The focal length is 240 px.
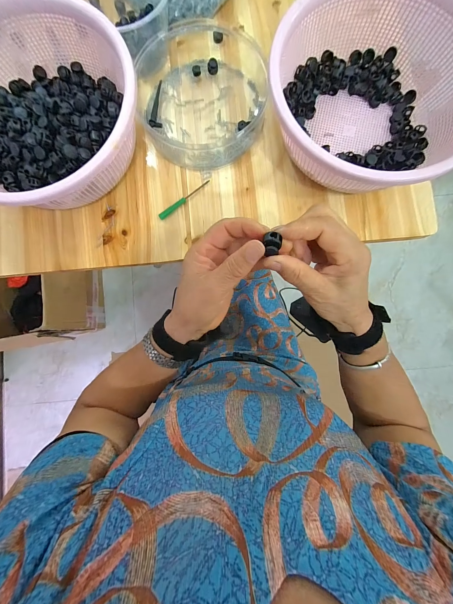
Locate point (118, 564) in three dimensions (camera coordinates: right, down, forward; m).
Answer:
(-0.062, 0.151, 0.139)

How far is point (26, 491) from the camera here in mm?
182

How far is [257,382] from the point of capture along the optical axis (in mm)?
346

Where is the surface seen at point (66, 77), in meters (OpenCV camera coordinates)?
(-0.245, -0.343, 0.369)

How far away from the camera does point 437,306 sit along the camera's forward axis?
1142 millimetres

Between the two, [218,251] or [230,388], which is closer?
[218,251]

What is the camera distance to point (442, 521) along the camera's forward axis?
0.182 metres

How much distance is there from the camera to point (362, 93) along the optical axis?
0.382 m

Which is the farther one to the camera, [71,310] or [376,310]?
[71,310]

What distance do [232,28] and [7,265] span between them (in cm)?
54.2

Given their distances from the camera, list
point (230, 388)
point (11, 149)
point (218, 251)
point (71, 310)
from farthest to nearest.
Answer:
point (71, 310) > point (11, 149) > point (230, 388) > point (218, 251)

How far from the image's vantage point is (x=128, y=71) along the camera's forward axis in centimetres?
29.8

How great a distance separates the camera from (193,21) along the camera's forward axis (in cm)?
40.5

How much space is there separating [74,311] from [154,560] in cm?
90.2

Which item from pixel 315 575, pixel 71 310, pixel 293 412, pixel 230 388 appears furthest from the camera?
pixel 71 310

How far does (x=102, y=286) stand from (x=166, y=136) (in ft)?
3.056

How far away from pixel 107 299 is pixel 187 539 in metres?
1.178

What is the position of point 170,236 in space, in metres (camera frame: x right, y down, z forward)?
(-0.089, -0.105, 0.384)

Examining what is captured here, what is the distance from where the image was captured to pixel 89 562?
14.0 centimetres

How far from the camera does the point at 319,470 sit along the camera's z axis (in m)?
0.200

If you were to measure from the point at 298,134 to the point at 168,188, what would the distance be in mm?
208

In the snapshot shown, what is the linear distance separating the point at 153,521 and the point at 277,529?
8.0 cm

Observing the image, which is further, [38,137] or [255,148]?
[255,148]
